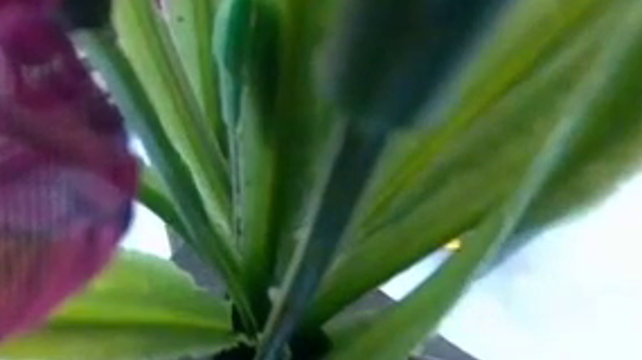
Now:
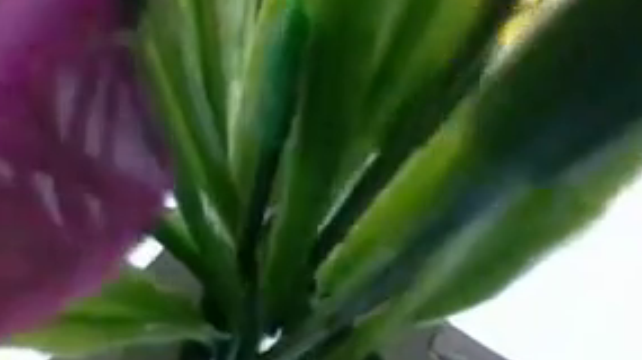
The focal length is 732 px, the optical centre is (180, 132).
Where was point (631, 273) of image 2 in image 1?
[577, 333]
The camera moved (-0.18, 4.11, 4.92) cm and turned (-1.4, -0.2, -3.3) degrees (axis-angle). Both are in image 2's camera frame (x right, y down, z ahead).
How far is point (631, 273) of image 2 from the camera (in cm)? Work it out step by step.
Match in image 1: (577, 333)
Lens distortion: small
Without the rotation = (577, 333) rotated by (1.4, 0.2, 3.3) degrees = (566, 337)
Disparity in x = 566 - 631 = -65 px
Pixels from centre = 566 - 180 = 386 px
Depth = (focal length * move right - pixels from centre * move ahead) / disparity = (732 * (-0.18) - 386 * 4.92) / (-65) = (-131.76 - 1899.12) / (-65) = -2030.88 / (-65) = 31.2 cm
